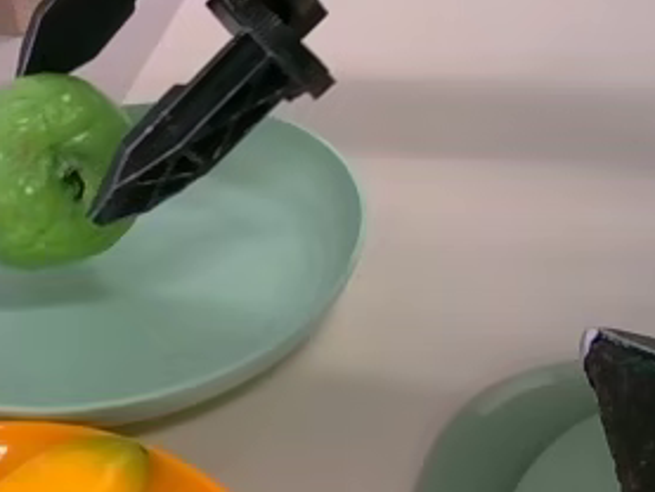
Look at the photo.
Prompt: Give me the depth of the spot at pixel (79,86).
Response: Maybe 31.6 cm.

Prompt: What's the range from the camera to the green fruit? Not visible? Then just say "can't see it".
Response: Roughly 29.9 cm from the viewpoint.

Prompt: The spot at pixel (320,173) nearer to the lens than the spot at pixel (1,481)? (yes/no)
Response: No.

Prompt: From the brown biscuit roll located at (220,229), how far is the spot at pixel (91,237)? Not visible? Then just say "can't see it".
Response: can't see it

